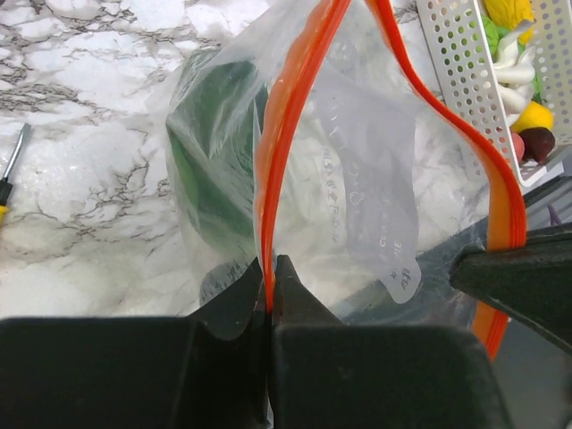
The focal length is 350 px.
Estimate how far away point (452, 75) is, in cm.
47.2
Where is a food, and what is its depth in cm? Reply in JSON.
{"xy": [539, 140], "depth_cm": 48.3}
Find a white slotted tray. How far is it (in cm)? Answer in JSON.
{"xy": [453, 30], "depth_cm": 44.2}
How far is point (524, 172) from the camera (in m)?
0.483
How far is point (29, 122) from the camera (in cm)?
28.3
